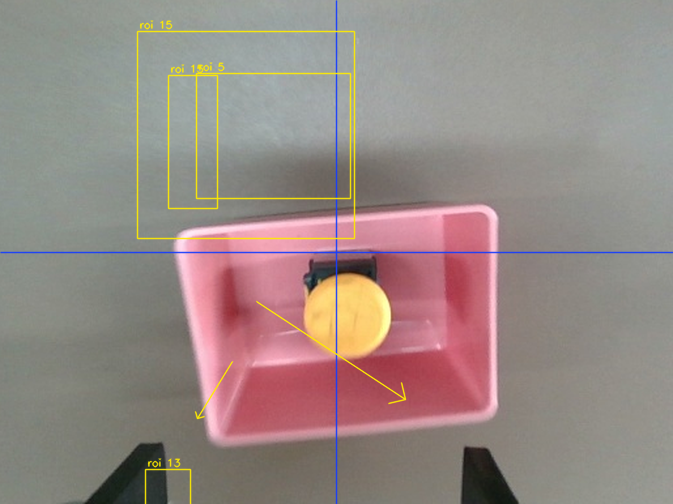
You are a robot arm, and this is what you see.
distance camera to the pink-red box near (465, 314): 11 in.
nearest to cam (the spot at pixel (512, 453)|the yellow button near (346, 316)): The yellow button near (346, 316).
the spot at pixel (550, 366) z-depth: 13 in.
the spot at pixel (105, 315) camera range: 12 in.
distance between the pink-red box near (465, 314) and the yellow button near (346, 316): 3 in.
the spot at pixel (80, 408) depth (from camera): 12 in.
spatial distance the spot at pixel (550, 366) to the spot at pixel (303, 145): 8 in.
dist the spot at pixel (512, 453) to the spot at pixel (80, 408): 11 in.
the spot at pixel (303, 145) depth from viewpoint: 11 in.
